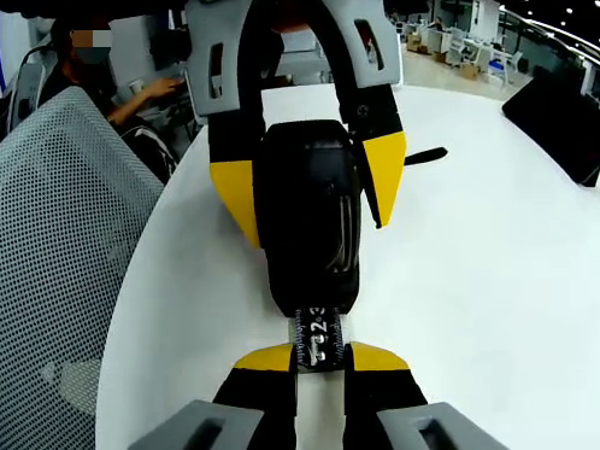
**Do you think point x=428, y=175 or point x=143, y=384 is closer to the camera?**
point x=143, y=384

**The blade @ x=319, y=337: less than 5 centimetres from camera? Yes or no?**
No.

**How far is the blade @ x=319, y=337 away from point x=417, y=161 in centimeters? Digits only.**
20.1

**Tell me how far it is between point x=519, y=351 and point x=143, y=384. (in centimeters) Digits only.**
23.6

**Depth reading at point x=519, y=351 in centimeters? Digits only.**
10.0

